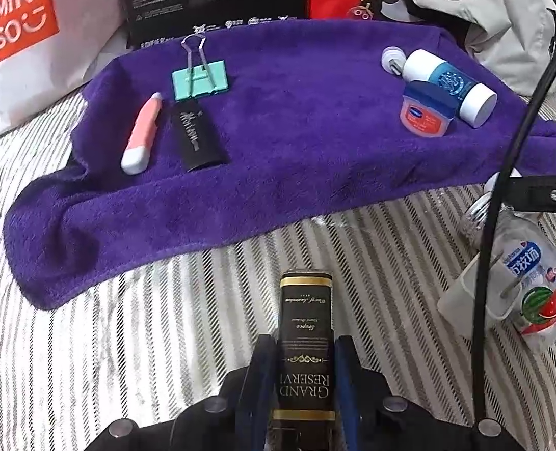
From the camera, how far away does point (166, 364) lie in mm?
120

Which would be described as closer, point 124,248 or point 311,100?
point 124,248

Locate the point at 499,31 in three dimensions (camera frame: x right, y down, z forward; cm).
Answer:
(23.2, -22.7, 22.9)

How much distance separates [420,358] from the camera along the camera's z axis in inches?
4.53

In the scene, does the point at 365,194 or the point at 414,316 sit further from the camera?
the point at 365,194

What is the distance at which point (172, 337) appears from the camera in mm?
127

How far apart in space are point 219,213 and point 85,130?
0.394 feet

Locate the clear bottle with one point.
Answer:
(533,283)

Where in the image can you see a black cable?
(497,196)

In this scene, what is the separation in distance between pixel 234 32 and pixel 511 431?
35.3 centimetres

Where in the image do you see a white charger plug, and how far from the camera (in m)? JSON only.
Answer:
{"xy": [467, 304], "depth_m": 0.110}

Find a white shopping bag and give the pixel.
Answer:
[22, 15]

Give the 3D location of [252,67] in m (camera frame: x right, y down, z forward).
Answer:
(-0.025, -0.144, 0.259)

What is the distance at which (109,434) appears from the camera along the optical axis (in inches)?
2.29

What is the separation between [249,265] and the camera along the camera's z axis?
0.484ft

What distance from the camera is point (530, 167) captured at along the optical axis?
0.17 meters

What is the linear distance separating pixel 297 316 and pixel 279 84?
191mm

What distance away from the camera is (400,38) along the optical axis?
27.3 cm

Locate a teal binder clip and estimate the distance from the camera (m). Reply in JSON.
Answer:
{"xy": [200, 81], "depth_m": 0.228}

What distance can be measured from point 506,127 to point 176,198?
25.4 cm

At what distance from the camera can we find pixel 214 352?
123mm

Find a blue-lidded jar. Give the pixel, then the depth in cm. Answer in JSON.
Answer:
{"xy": [425, 111], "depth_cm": 17.8}

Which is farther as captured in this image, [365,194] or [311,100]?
[311,100]
